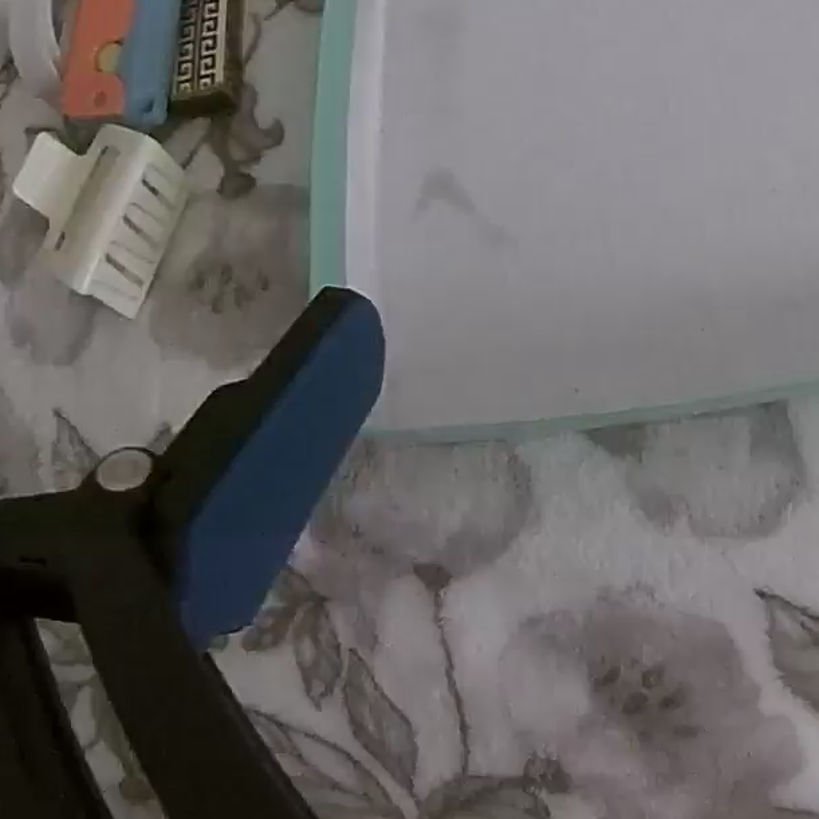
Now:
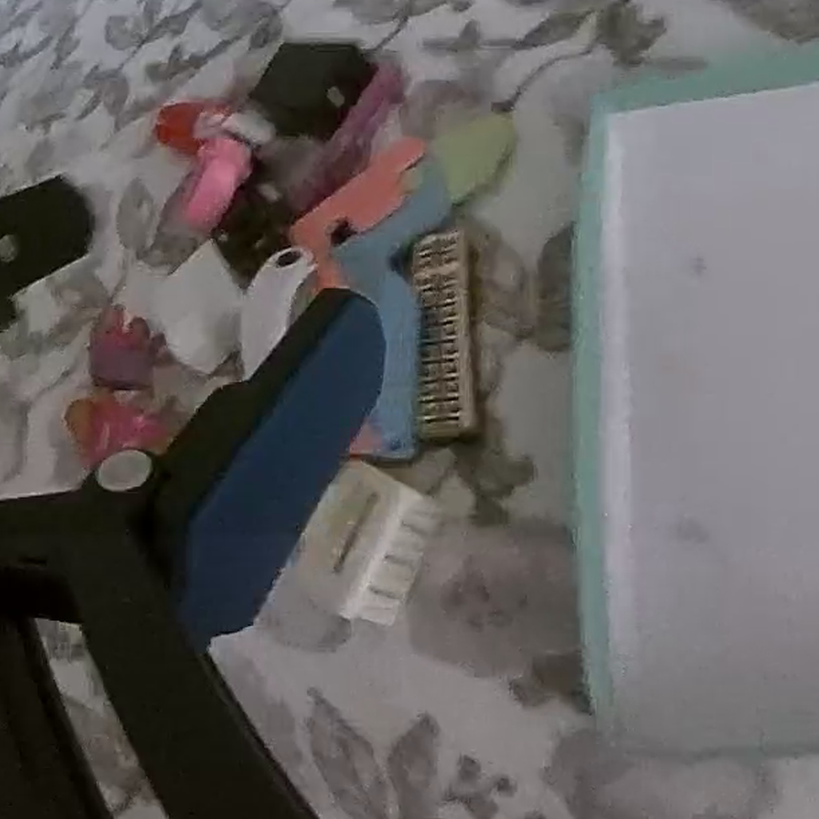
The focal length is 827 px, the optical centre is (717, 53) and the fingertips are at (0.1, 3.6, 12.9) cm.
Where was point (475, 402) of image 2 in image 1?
[230, 66]
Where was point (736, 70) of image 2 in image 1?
out of view
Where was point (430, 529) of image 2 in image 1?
[175, 201]
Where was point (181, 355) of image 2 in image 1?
out of view
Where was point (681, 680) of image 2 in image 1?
[430, 356]
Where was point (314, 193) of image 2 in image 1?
out of view
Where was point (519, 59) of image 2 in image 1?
out of view
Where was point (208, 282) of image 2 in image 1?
out of view
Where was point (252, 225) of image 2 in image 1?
out of view
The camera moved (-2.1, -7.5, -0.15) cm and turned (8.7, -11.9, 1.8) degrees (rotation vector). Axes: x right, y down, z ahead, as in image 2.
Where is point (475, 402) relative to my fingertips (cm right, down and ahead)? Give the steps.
In image 1: (230, 66)
Lens distortion: too large to triangulate
Estimated depth ≈ 25.4 cm
Right of the camera ≈ -8.2 cm
Down from the camera ≈ 11.8 cm
From the fingertips = (right, down, depth) - fingertips = (-8.2, 11.8, 25.4) - (0.1, 3.6, 12.9) = (-8.3, 8.2, 12.5) cm
Between the fingers? no
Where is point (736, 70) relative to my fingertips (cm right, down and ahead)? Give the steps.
In image 1: out of view, so can't triangulate
Estimated depth ≈ 30.6 cm
Right of the camera = (x - centre x) * depth / focal length = (736 - 717) * 30.6 / 827 = 0.7 cm
Down from the camera = (y - centre y) * depth / focal length = (70 - 53) * 30.6 / 827 = 0.6 cm
From the fingertips = (right, down, depth) - fingertips = (0.7, 0.6, 30.6) - (0.1, 3.6, 12.9) = (0.6, -3.0, 17.7) cm
Between the fingers? no
